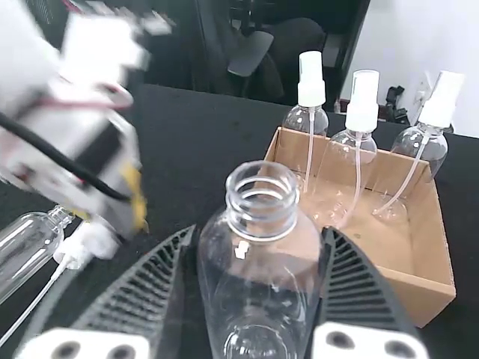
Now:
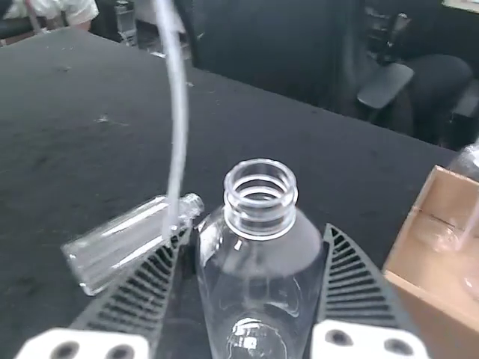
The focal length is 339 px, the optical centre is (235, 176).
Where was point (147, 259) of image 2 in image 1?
on the gripper
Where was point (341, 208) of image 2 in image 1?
[213, 179]
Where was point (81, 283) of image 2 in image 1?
out of view
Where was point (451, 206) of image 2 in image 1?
[295, 156]
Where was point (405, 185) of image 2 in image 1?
[265, 146]
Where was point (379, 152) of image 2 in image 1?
[241, 121]
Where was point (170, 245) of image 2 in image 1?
on the gripper
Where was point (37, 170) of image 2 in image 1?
out of view
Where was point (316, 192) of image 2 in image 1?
[190, 170]
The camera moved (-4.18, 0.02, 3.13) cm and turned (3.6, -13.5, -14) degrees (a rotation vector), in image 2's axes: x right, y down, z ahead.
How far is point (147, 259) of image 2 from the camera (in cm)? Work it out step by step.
Match in image 1: it moves with the camera, so can't triangulate
Depth: about 10.5 cm
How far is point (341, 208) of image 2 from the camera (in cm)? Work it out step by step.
Match in image 1: (213, 179)
Lens distortion: small
Without the rotation = (213, 179) rotated by (-3.6, 13.5, 14) degrees = (290, 205)
Parallax in x = 290 - 341 = -51 px
Pixels from centre = 290 - 235 = 55 px
Depth = (focal length * move right - pixels from centre * move ahead) / parallax = (339 * (-4.18) - 55 * 3.13) / (-51) = (-1417.02 - 172.15) / (-51) = -1589.17 / (-51) = 31.2 cm
